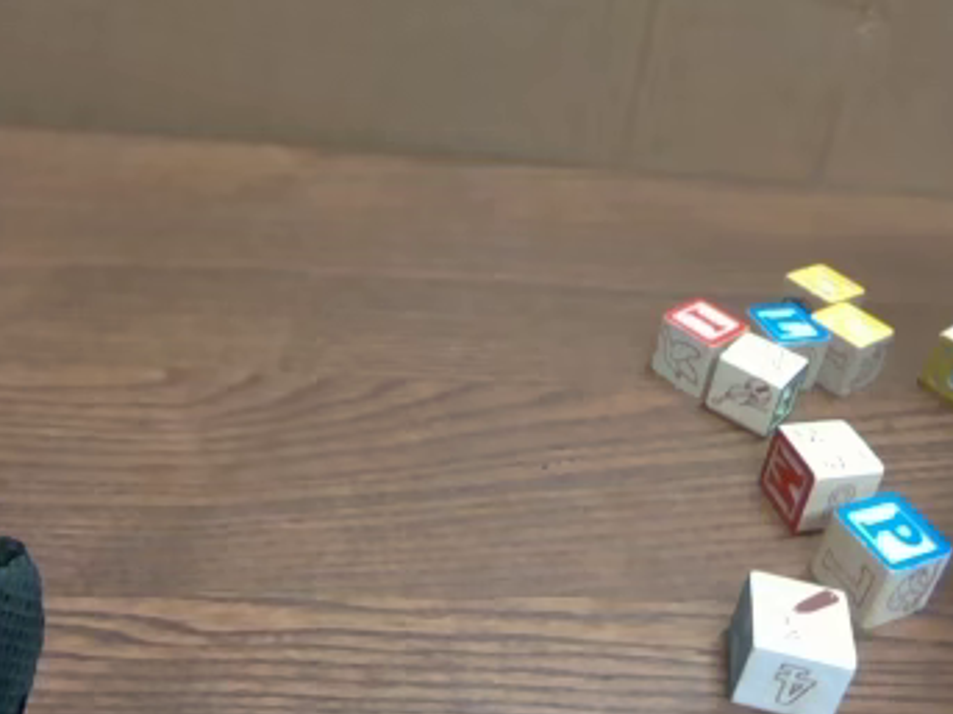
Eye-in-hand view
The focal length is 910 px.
fingertip plane to the block at <793, 659>: 0.116 m
the block at <793, 659> lateral offset from jaws: Right: 0.087 m
EE-frame vertical error the block at <793, 659>: Down: 0.146 m
